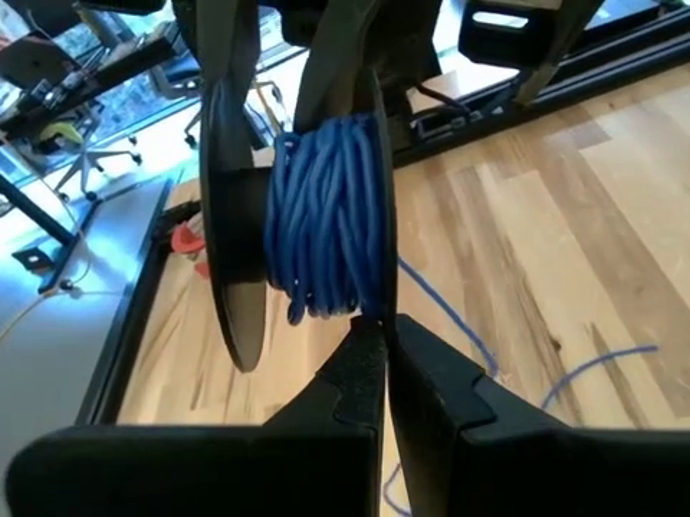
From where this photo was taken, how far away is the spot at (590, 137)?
~485 mm

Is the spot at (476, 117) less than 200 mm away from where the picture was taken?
nope

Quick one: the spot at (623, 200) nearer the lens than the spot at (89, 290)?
yep

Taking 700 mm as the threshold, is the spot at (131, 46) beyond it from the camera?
yep

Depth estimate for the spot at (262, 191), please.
~127 mm

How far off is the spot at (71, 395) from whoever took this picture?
~1909 mm

